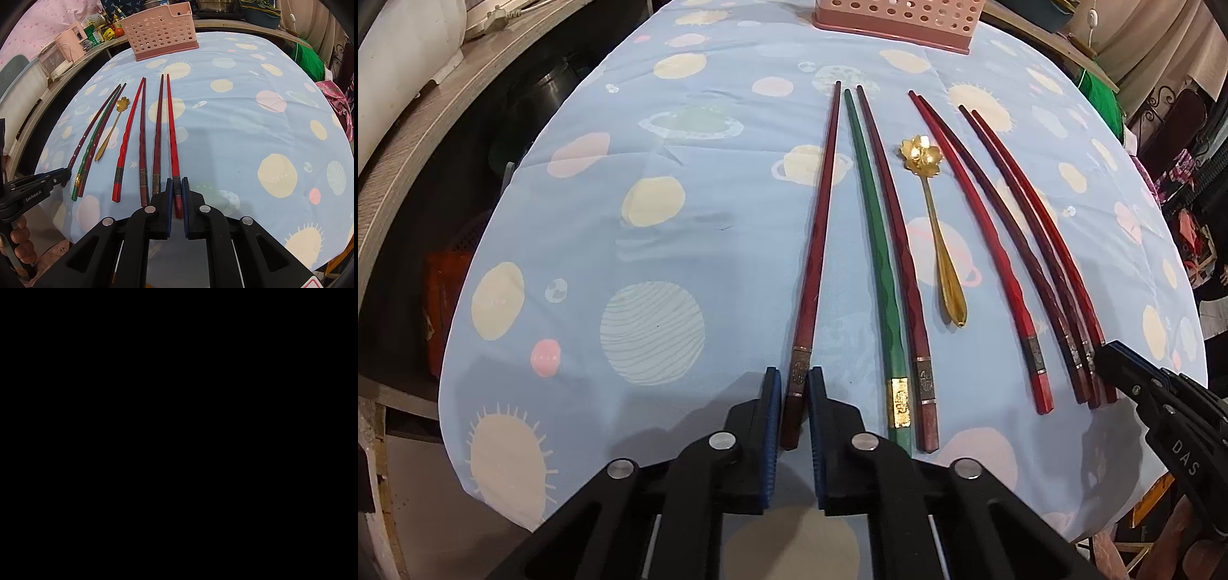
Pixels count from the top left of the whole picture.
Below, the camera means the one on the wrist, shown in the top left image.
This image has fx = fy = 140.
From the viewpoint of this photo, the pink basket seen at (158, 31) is 25 centimeters away.
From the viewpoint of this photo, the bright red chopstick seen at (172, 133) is 16 centimeters away.
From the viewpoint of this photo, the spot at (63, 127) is 25 centimeters away.
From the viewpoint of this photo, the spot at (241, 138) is 14 centimeters away.
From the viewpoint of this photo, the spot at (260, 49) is 25 centimeters away.
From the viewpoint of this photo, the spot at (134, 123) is 18 centimeters away.
